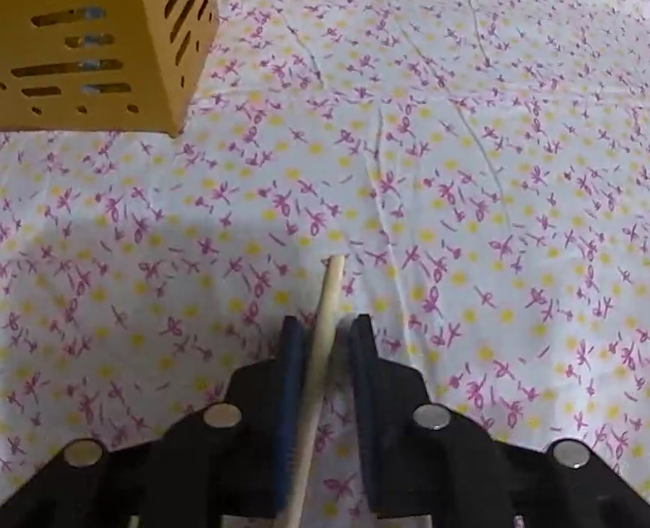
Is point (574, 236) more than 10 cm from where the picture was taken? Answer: Yes
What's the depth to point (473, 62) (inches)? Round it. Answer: 7 in
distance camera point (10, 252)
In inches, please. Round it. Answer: 5 in
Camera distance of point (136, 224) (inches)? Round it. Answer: 6 in
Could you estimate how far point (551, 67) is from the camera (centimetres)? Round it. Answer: 18 cm
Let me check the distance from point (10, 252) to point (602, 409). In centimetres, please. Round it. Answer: 20 cm
